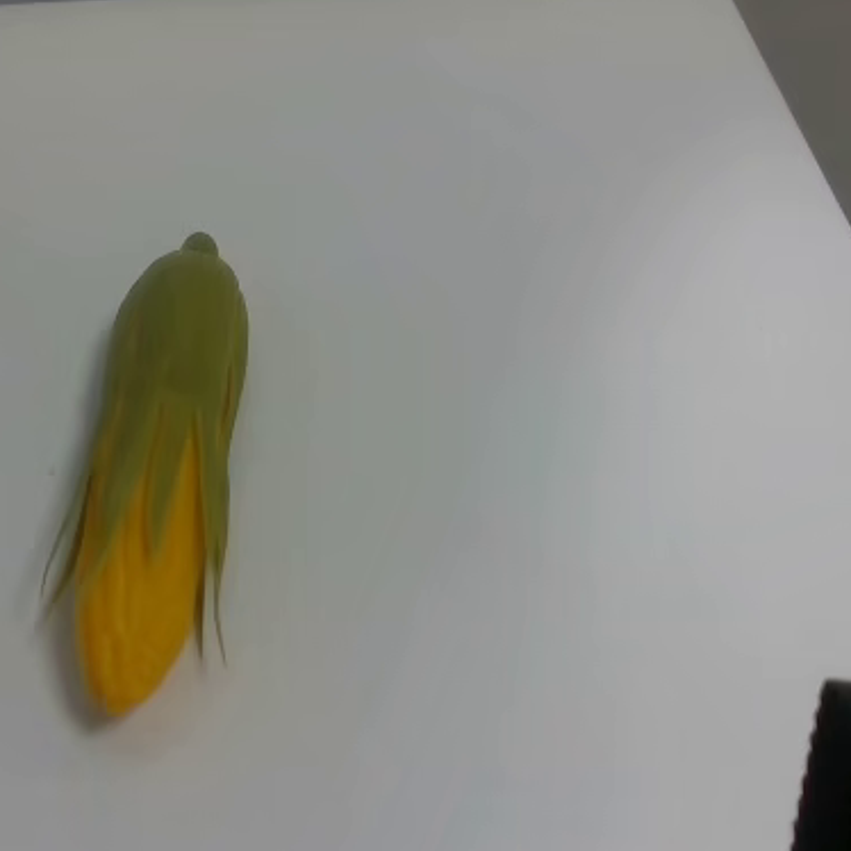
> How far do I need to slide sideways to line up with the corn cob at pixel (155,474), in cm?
Left by 6 centimeters
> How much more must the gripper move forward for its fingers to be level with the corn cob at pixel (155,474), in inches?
12 inches
